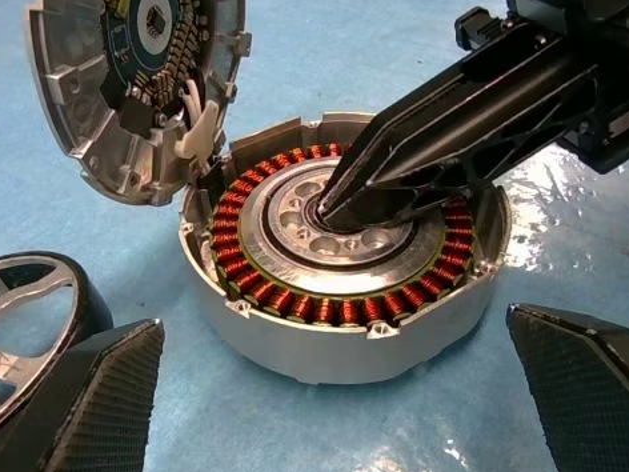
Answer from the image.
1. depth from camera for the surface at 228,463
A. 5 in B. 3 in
A
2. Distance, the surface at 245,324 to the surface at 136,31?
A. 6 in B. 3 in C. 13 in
B
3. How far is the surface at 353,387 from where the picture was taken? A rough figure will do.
6 in
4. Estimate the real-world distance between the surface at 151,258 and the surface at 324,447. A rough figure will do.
4 in
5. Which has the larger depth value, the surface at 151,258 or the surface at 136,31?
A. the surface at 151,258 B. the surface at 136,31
A
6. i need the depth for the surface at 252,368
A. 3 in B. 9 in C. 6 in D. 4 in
C
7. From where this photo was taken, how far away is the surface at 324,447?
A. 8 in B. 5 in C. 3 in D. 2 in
B
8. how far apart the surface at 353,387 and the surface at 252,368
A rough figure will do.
1 in
